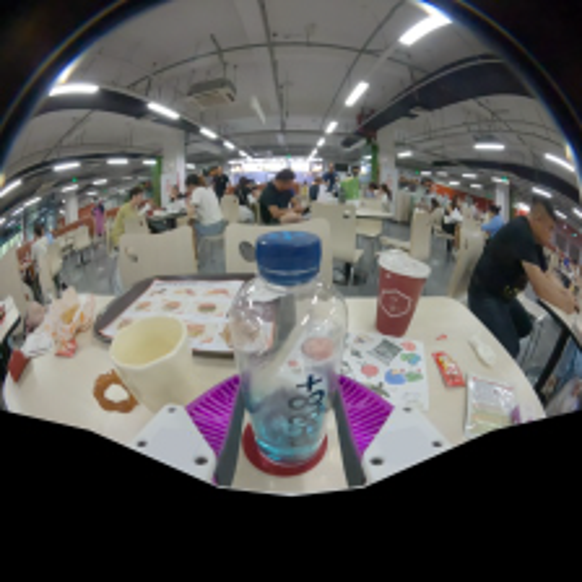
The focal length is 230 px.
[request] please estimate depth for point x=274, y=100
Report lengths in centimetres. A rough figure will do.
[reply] Around 380 cm.
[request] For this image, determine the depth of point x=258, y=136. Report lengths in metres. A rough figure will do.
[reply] Around 6.12 m.
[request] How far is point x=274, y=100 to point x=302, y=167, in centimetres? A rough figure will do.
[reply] Around 335 cm.
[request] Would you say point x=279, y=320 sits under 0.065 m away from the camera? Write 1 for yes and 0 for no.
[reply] 0
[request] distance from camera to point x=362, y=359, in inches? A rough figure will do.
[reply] Around 12 in.
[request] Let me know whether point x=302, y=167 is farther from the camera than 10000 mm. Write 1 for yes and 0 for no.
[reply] 0
